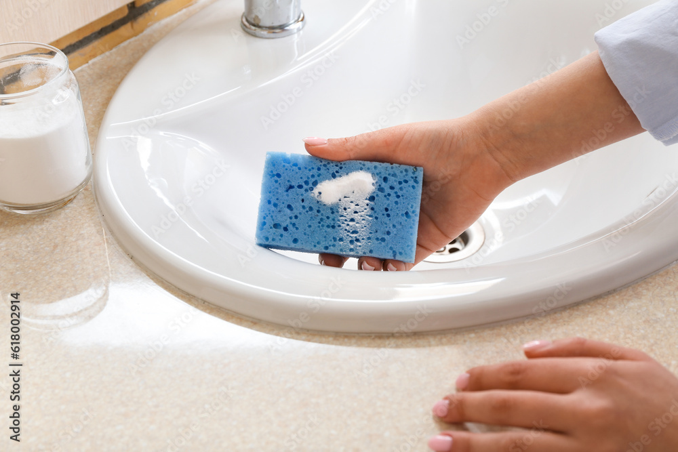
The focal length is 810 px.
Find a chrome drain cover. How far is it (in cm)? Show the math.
Location: (460, 246)
Opposite edges: (424, 261), (484, 232)
Size in pixels = sqrt((484 - 424)^2 + (261 - 232)^2) = 67 px
Physical size: about 5.3 cm
Depth = focal length * physical size / size in pixels = 810 * 5.3 / 67 = 64.1 cm
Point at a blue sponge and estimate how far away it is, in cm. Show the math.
Location: (339, 207)
Opposite edges: (262, 200), (417, 213)
Size in pixels = sqrt((417 - 262)^2 + (213 - 200)^2) = 156 px
Physical size: about 9.8 cm
Depth = focal length * physical size / size in pixels = 810 * 9.8 / 156 = 50.9 cm
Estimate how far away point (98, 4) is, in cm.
54.8
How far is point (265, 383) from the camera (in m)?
0.408
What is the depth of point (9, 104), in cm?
44.3
